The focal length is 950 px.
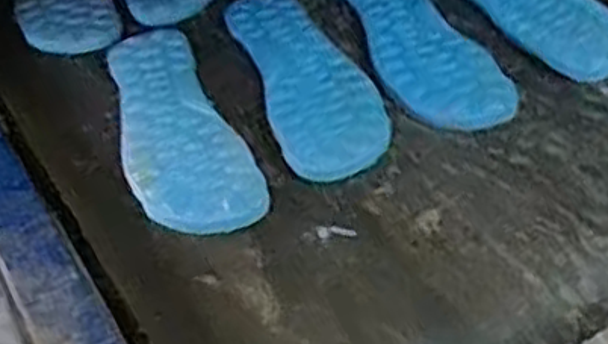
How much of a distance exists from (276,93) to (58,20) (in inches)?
8.65

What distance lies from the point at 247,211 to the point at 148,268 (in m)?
0.071

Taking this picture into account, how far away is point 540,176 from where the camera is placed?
1.964 feet

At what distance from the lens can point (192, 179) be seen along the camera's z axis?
24.16 inches

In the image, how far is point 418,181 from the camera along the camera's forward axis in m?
0.610

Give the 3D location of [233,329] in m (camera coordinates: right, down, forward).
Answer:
(-0.038, 0.086, 0.518)

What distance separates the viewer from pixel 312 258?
560 mm

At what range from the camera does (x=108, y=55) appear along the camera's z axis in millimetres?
747

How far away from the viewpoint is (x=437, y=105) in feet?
2.178

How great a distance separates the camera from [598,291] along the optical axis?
0.532m

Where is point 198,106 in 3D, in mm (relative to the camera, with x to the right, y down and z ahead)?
(-75, -46, 685)

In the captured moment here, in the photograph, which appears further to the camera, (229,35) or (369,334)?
(229,35)

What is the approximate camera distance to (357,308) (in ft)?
1.732

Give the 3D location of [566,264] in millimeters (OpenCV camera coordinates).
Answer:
(151, 53, 542)

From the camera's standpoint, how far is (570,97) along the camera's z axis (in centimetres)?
66.8

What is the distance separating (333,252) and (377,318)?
5.8 cm

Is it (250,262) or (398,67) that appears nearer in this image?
(250,262)

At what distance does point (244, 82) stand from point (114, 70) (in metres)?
0.102

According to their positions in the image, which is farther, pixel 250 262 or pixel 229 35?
pixel 229 35

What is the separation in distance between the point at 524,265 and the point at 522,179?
0.080 meters

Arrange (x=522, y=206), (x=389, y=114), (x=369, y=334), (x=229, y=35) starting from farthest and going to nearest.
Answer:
1. (x=229, y=35)
2. (x=389, y=114)
3. (x=522, y=206)
4. (x=369, y=334)

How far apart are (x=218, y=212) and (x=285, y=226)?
0.044 metres

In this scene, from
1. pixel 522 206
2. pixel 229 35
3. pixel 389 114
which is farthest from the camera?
pixel 229 35
